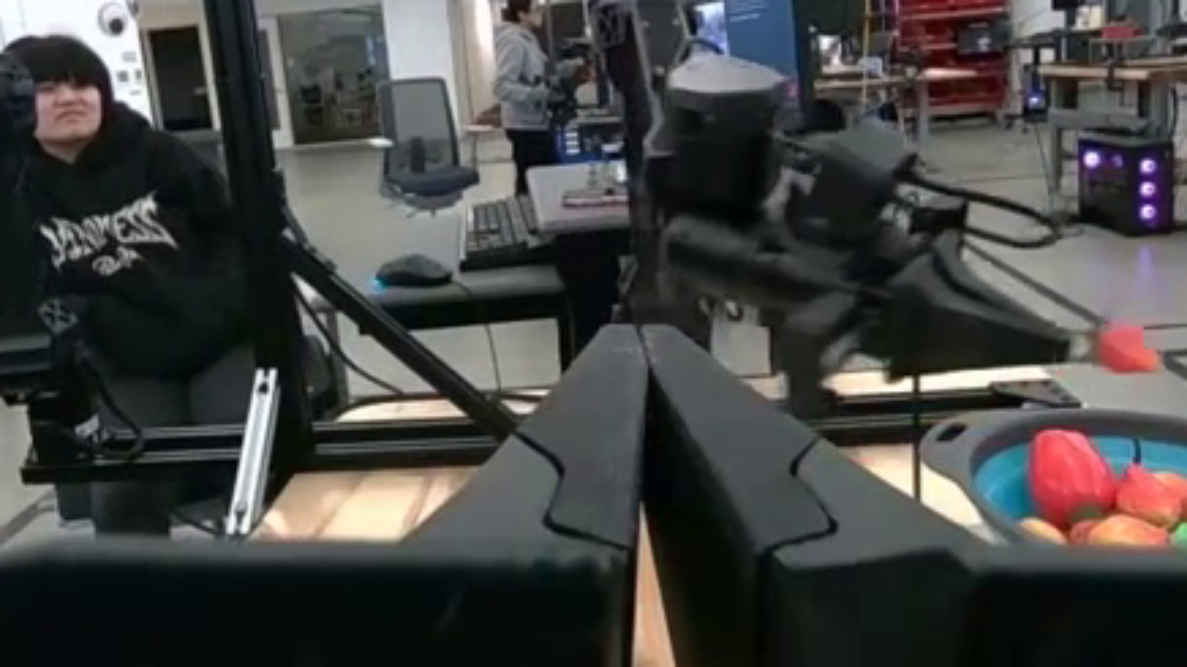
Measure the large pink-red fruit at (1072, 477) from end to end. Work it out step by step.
Real size: about 5.7 cm
Opposite edges: (1072, 431), (1072, 524)
Size in the image = 524 - 431 = 93 px
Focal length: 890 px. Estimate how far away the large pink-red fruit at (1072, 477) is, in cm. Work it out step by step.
Depth = focal length * real size / size in the image = 890 * 5.7 / 93 = 54.5 cm
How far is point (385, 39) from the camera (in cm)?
511.0
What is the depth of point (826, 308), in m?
0.398
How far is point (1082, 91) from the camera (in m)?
5.164
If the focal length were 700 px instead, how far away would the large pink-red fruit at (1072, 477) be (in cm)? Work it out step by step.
Depth = focal length * real size / size in the image = 700 * 5.7 / 93 = 42.9 cm
